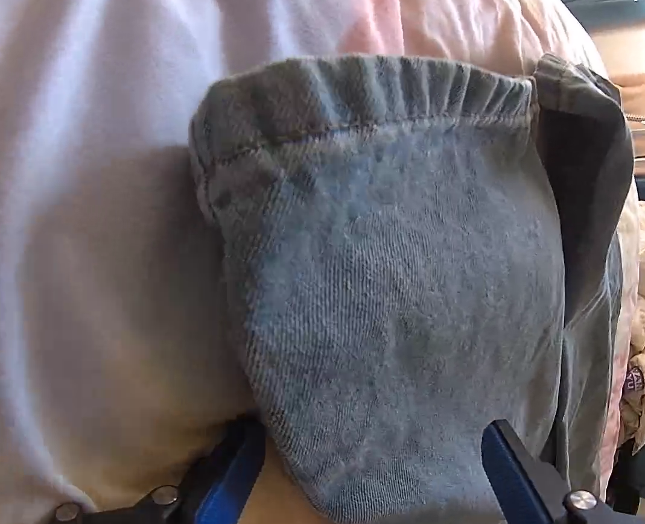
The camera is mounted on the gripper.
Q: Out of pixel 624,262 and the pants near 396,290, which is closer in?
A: pants near 396,290
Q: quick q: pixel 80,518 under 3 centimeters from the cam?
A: nope
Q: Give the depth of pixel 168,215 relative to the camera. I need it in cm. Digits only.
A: 9
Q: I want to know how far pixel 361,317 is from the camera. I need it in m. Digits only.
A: 0.09
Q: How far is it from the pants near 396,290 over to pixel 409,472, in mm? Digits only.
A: 63
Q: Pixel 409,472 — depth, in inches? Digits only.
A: 4
